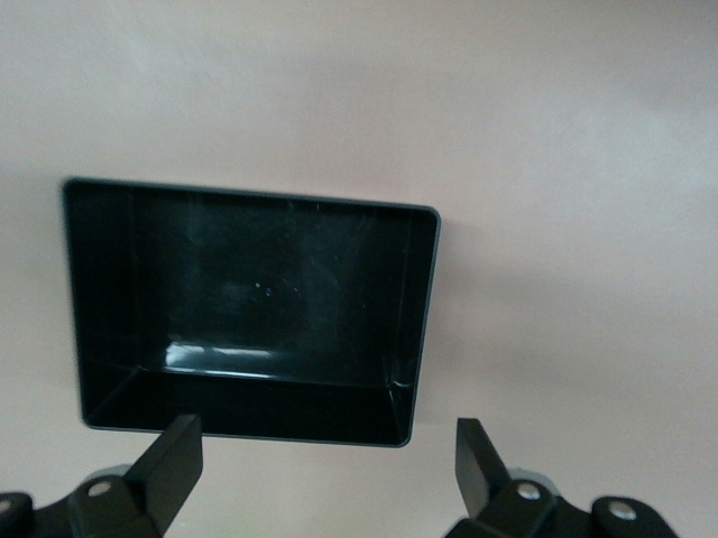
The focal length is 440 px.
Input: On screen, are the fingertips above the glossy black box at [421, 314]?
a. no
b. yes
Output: a
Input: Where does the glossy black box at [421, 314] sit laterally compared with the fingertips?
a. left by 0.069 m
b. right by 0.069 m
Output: b
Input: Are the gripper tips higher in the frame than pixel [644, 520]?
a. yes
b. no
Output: a
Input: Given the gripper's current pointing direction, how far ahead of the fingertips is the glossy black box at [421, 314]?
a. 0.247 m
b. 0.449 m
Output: a
